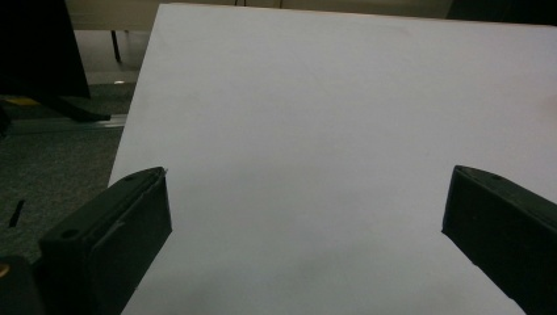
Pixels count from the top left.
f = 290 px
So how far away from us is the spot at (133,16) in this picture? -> 85.2 centimetres.
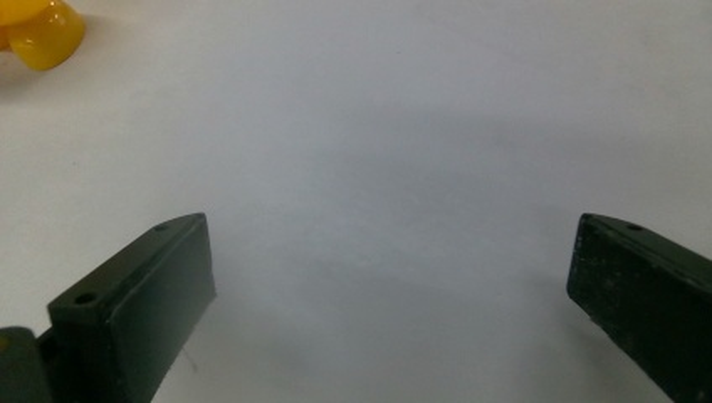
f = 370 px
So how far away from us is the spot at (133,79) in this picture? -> 18.6 centimetres.
